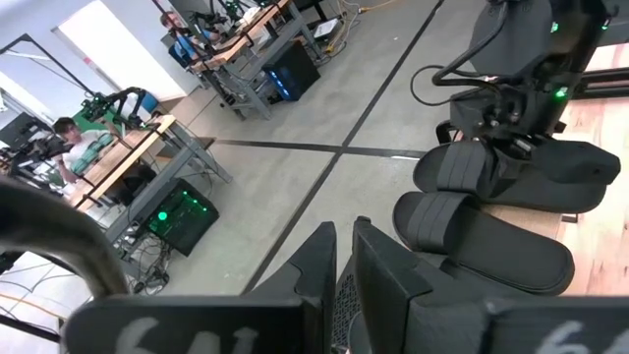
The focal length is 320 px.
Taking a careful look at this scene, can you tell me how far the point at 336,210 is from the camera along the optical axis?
2.161m

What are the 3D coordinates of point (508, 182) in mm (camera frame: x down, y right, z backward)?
(3, 227, -374)

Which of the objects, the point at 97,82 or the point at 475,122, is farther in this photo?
the point at 97,82

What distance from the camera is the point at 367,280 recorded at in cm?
8.4

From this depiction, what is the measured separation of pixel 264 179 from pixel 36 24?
444.3cm

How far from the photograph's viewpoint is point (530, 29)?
246 mm

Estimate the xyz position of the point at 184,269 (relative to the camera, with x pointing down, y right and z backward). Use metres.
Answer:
(0.745, -1.096, -2.622)

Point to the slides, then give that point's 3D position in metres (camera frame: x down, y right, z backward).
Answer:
(491,236), at (0.079, 0.243, -0.439)

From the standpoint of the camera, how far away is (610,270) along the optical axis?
49.0cm

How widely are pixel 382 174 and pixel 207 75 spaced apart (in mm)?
2585

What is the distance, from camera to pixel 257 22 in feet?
11.200

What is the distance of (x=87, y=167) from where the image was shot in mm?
2653

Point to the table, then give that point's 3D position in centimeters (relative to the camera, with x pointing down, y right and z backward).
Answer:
(116, 158), at (-17.1, -162.7, -256.5)

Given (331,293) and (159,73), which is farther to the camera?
(159,73)

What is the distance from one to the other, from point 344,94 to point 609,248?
2855mm

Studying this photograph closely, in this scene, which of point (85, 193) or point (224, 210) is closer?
point (85, 193)

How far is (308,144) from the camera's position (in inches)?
115.34

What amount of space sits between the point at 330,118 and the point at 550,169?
2791mm

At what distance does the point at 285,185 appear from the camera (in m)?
2.684
